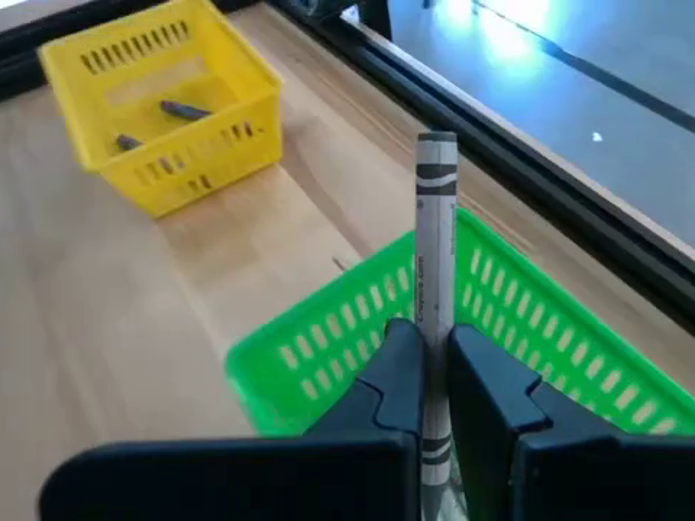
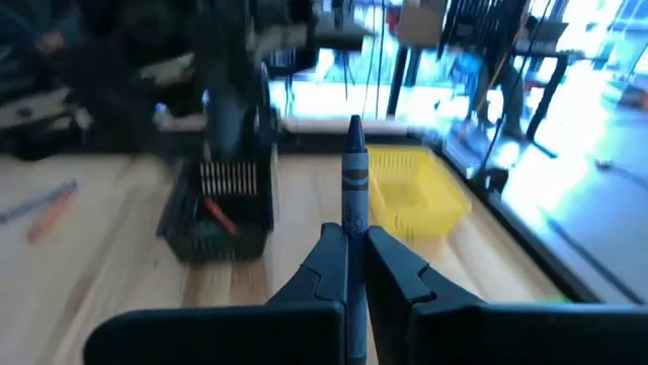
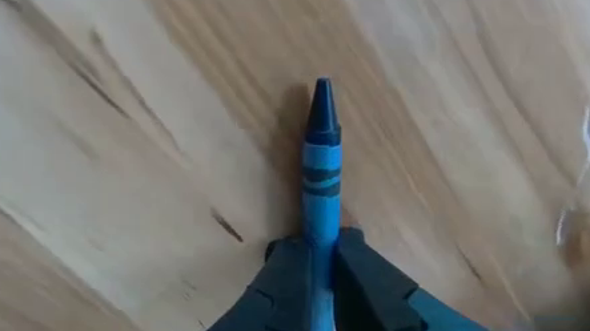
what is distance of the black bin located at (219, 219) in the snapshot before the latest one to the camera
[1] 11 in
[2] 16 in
2
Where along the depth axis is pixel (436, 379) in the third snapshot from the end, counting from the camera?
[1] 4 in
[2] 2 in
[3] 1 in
1
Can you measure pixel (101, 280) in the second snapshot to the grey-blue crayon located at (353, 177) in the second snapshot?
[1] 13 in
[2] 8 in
1
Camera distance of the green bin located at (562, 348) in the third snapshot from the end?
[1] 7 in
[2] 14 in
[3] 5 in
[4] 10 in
1
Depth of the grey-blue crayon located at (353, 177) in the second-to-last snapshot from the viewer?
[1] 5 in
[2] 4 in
2
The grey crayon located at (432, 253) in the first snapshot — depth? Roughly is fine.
4 in
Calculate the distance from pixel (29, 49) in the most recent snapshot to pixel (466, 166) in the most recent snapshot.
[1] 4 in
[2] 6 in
1
